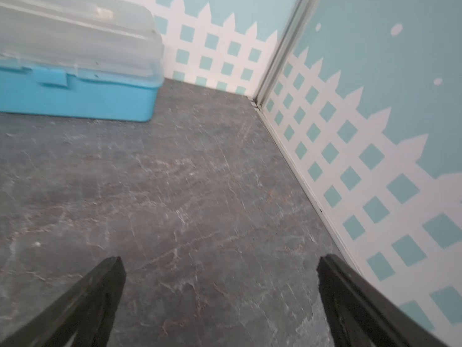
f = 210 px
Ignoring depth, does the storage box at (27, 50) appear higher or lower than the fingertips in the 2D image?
In the 2D image, the storage box at (27, 50) appears higher than the fingertips.
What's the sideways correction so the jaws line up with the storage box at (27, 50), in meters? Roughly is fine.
0.22 m left or so.
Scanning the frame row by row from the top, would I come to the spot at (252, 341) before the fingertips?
No.
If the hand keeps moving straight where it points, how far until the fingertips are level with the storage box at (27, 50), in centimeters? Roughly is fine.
20 cm in the pointing direction.
